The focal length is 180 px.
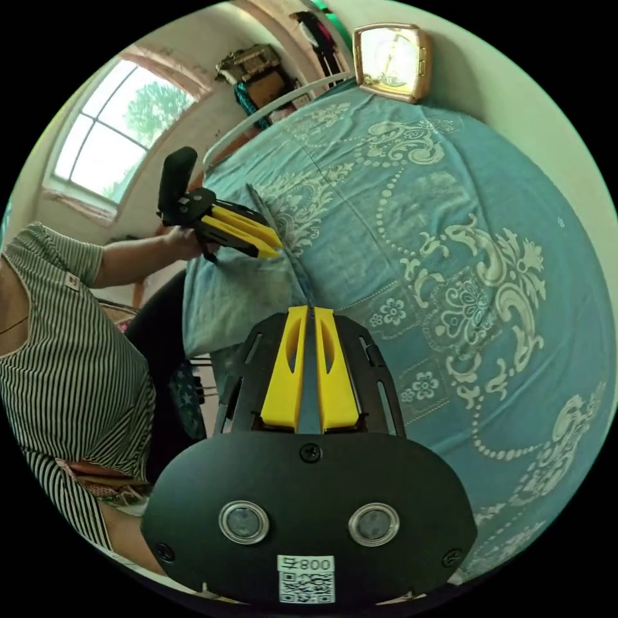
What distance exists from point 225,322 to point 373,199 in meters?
0.40

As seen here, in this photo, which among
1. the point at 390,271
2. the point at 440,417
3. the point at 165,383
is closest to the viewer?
the point at 440,417

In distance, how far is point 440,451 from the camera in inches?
6.97

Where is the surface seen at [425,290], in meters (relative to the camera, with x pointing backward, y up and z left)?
(-0.242, 0.035, -0.179)

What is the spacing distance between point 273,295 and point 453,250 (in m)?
0.32

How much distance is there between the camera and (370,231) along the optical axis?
300 millimetres

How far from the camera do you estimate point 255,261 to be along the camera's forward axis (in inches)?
13.51

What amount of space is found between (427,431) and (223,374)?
0.41 meters

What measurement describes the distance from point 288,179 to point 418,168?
338 millimetres

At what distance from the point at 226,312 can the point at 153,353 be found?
12.80 inches

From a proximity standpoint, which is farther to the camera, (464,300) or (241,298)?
(241,298)

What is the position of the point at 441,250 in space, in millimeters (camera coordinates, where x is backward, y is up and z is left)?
(-237, 102, -216)

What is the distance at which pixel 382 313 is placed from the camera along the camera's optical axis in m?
0.27

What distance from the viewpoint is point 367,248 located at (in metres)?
0.30

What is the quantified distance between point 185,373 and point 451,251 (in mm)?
719

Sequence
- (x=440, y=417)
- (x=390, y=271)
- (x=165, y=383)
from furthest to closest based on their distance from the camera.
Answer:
(x=165, y=383) → (x=390, y=271) → (x=440, y=417)

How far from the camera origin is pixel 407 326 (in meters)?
0.25

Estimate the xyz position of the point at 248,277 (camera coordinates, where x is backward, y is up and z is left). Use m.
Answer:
(-0.347, 0.072, 0.121)

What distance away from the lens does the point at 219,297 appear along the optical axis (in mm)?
376

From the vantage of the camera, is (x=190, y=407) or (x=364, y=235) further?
(x=190, y=407)

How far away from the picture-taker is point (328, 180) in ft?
1.20

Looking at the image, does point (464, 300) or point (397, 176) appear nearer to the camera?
point (464, 300)

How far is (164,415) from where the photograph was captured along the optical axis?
0.35 meters
